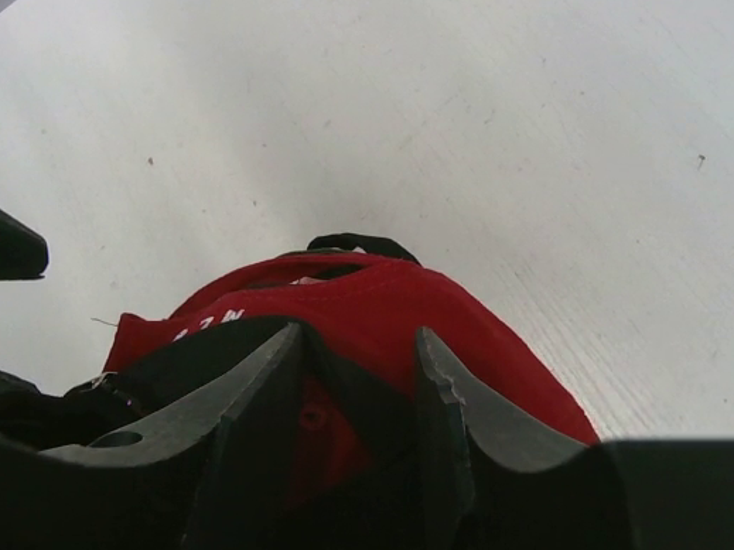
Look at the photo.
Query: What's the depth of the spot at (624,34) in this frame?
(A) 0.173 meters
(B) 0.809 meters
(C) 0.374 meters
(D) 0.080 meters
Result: C
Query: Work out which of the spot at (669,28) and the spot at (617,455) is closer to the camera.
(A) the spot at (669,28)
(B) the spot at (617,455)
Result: B
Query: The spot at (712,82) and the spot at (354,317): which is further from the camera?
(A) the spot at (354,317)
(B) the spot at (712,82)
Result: B
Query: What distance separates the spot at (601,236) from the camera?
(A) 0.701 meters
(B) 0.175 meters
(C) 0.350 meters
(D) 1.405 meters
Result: C
